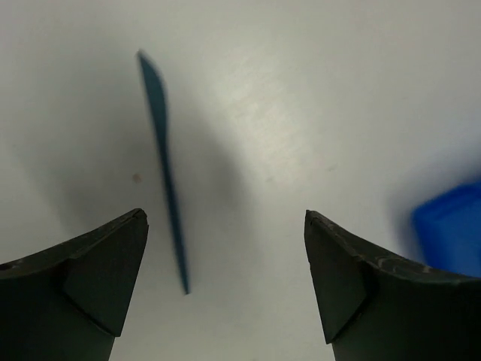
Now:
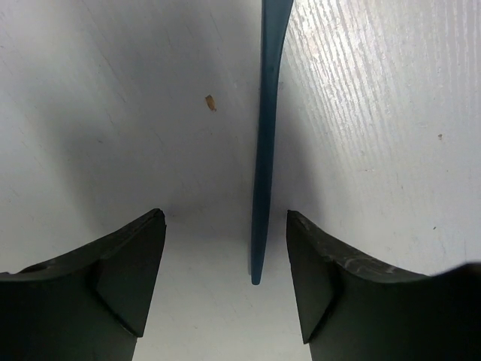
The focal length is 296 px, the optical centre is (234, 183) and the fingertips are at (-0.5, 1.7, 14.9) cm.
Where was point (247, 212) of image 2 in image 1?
[168, 245]
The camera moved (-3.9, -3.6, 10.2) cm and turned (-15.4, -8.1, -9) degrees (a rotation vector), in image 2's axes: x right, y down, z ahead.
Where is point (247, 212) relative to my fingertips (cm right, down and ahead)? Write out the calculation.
Match in image 1: (168, 245)
Lens distortion: small
Without the rotation = (168, 245) rotated by (15.4, 8.1, 9) degrees = (209, 157)
Parallax in y = 157 - 212 = -55 px
Pixels from centre = 157 - 183 = -26 px
Depth = (focal length × move down - pixels from centre × move ahead) / parallax = (296 × (-3.6) - (-26) × 10.2) / (-55) = (-1065.6 - (-265.2)) / (-55) = -800.4 / (-55) = 14.6 cm
Right of the camera = (x - centre x) × depth / focal length = (247 - 234) × 14.6 / 296 = 0.6 cm
Down from the camera = (y - centre y) × depth / focal length = (212 - 183) × 14.6 / 296 = 1.4 cm
From the fingertips = (right, down, depth) - fingertips = (0.6, 1.4, 14.6) - (-0.5, 1.7, 14.9) = (1.1, -0.3, -0.3) cm
Is that point where the fingertips would close? yes
